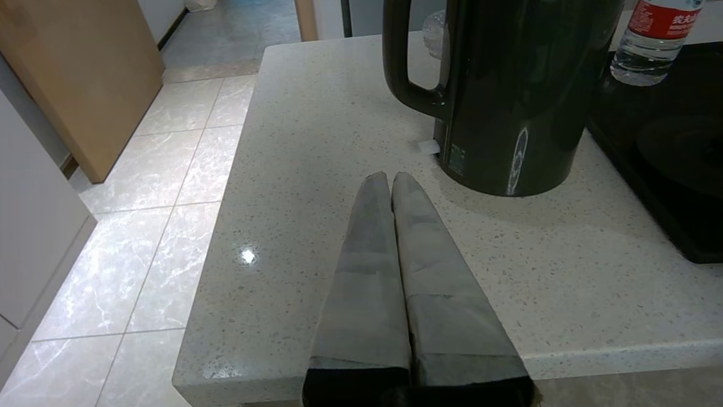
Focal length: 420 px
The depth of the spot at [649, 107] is 20 in.
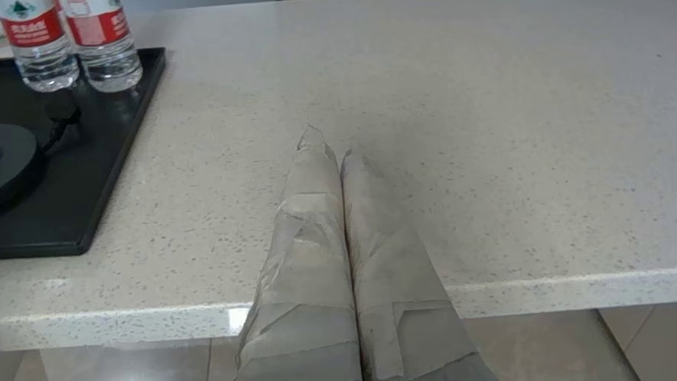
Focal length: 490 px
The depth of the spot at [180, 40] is 27 in.
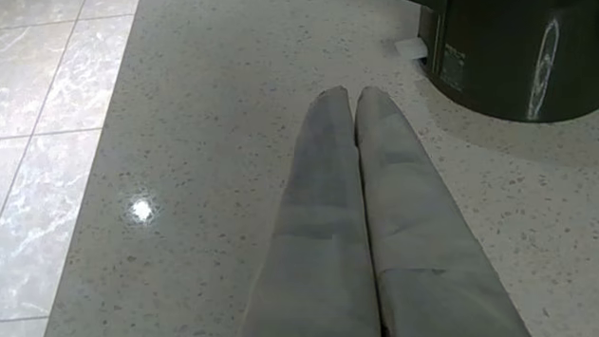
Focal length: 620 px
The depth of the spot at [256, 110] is 17 in.
